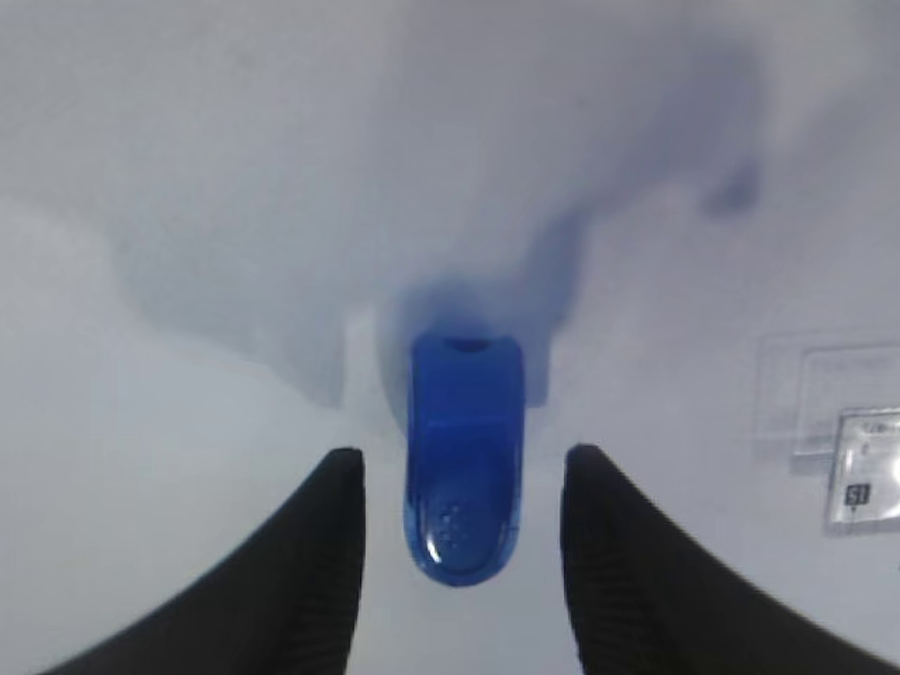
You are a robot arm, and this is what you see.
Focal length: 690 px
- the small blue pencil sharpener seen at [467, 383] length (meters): 0.04
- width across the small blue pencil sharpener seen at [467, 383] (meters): 0.02
